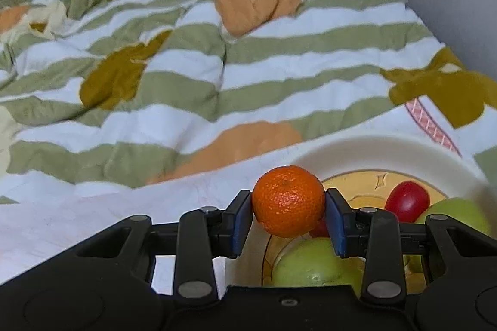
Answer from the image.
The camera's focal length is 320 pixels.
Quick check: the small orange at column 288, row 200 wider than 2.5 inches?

no

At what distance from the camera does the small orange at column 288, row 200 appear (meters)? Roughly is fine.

0.14

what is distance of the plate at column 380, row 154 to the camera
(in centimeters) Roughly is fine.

23

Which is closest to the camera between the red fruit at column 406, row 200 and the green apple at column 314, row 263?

green apple

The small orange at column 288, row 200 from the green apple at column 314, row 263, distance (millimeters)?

43

